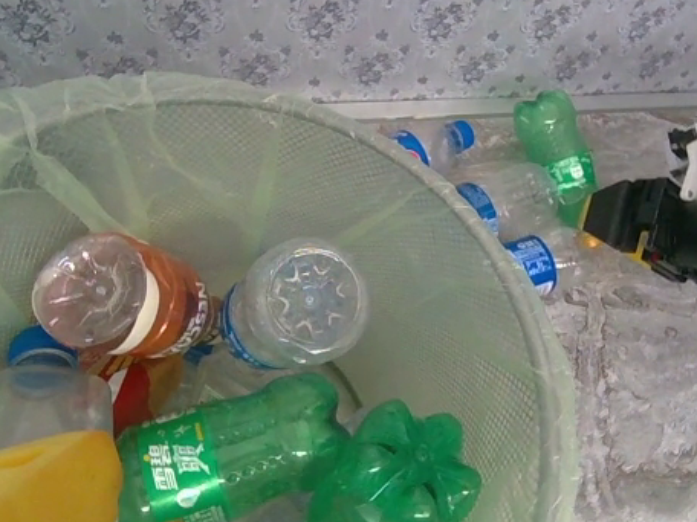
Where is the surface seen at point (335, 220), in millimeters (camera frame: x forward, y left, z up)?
(320, 6, 22)

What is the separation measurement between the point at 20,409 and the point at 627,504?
0.466 metres

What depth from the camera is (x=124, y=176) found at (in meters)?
0.276

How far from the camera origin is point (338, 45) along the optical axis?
0.562m

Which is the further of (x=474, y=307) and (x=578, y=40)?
(x=578, y=40)

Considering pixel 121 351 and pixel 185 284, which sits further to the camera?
pixel 185 284

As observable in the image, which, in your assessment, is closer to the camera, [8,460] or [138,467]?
[8,460]

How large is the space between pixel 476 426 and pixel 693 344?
0.405m

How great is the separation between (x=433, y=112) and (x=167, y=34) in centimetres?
28.1

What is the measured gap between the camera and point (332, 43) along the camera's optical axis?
0.558m

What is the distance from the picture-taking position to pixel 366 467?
250mm

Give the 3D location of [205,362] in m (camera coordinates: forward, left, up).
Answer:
(0.379, 0.086, -0.062)

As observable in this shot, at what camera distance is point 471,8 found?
54.2 centimetres

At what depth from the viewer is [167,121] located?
0.260m

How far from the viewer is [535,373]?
9.08 inches

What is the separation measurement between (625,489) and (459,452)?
12.66 inches

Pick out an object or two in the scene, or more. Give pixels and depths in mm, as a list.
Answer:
- pale-green round bin [295, 162]: 291 mm

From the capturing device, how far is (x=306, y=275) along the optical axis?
29.2 cm
